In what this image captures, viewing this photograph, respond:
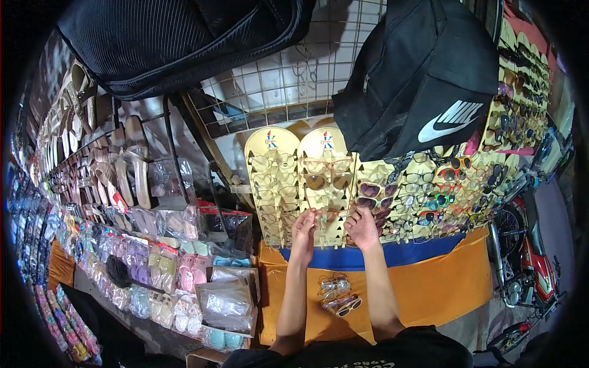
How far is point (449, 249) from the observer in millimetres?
728

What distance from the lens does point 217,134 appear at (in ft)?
1.52

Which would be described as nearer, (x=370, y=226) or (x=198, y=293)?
(x=370, y=226)

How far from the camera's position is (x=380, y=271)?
41.7cm

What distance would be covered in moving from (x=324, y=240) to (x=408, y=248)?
43.9 cm

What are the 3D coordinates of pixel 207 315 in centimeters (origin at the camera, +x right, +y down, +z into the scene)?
(-37.2, 52.7, 56.1)

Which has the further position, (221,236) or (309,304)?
(309,304)

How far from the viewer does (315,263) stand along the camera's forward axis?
0.79 meters

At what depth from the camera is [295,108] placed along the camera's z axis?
0.47 metres

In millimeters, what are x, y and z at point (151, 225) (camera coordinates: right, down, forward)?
(-588, 161, 570)

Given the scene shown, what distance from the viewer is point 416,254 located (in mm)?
767

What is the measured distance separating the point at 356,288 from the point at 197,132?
2.813 ft

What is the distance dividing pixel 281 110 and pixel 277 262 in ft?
2.02

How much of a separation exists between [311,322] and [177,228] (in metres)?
0.68

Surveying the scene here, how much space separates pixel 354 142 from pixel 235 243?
21.96 inches

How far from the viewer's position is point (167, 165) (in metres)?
0.46

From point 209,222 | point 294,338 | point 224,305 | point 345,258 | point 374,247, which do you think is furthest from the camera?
point 345,258

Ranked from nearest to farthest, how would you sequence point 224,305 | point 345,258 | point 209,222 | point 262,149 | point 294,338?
point 294,338
point 262,149
point 224,305
point 209,222
point 345,258

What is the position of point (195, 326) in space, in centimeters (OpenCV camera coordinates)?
(-51.7, 70.4, 63.5)

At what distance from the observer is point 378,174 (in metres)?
0.57

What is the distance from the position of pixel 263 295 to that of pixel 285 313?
16.03 inches

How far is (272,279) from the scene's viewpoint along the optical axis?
77.2 centimetres
